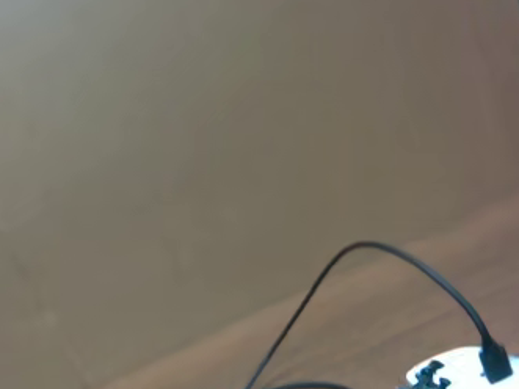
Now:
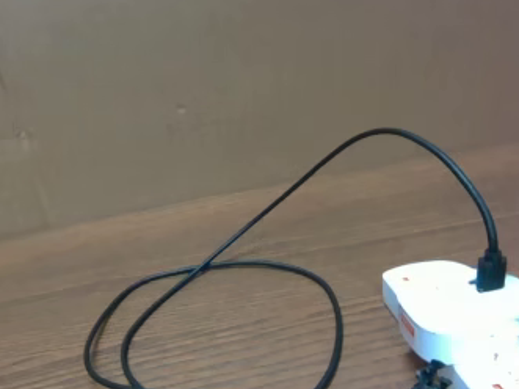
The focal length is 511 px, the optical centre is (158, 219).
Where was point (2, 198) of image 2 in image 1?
[39, 372]
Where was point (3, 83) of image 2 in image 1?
[20, 268]
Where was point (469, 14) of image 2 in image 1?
[415, 104]
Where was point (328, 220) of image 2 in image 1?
[347, 323]
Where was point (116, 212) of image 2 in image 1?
[148, 359]
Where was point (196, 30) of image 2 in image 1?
[178, 180]
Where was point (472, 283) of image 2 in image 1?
[483, 375]
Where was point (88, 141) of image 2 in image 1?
[107, 300]
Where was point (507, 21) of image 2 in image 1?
[450, 100]
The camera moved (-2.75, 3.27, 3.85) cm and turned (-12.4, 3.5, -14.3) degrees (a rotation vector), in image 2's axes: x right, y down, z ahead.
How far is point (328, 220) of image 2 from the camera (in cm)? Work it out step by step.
Same point in image 1: (347, 323)
Lens distortion: small
Corrected for the turn = (347, 323) rotated by (12.4, -3.5, 14.3) degrees = (291, 249)
Shift in x = 291 - 328 = -37 px
Pixels from centre = 291 - 158 = 133 px
Depth = (focal length · move right - pixels from centre · move ahead) / shift = (511 · (-2.75) - 133 · 3.85) / (-37) = (-1405.25 - 512.05) / (-37) = -1917.3 / (-37) = 51.8 cm
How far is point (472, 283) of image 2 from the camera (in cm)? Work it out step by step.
Same point in image 1: (483, 375)
Lens distortion: small
Corrected for the turn = (483, 375) rotated by (12.4, -3.5, 14.3) degrees = (394, 322)
Shift in x = 394 - 472 = -78 px
Pixels from centre = 394 - 158 = 236 px
Depth = (focal length · move right - pixels from centre · move ahead) / shift = (511 · (-2.75) - 236 · 3.85) / (-78) = (-1405.25 - 908.6) / (-78) = -2313.85 / (-78) = 29.7 cm
